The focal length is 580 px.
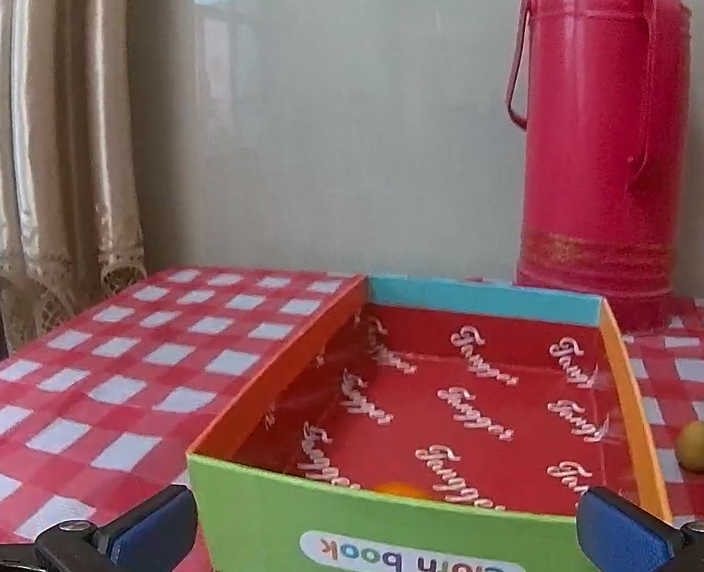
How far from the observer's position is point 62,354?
1.405 ft

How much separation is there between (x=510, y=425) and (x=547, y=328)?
90 millimetres

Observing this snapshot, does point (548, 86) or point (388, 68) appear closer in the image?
point (548, 86)

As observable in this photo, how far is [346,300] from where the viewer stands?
0.369 metres

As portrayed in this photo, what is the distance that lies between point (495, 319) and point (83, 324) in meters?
0.364

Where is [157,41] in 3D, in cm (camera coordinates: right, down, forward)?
(-25.3, -32.0, 67.0)

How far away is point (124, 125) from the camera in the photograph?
650 mm

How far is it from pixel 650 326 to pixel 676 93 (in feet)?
0.656

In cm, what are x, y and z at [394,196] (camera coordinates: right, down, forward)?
(4.6, -10.0, 63.7)

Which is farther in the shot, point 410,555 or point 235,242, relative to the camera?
point 235,242

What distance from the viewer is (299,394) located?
30.0cm

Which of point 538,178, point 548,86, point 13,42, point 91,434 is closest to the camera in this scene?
point 91,434

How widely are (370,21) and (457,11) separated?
0.311ft

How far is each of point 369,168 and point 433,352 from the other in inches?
11.59

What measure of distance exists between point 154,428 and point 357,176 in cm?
40.3

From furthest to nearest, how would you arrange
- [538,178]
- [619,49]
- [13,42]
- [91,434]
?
[13,42]
[538,178]
[619,49]
[91,434]

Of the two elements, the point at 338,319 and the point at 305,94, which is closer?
the point at 338,319

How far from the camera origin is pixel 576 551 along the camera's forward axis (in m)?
0.154

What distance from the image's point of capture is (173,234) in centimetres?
73.3

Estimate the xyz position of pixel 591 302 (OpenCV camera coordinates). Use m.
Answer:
(0.158, 0.009, 0.360)

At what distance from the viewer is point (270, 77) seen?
2.106ft

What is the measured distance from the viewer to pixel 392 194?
636 mm

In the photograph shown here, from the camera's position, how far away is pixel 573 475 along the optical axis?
0.871 feet
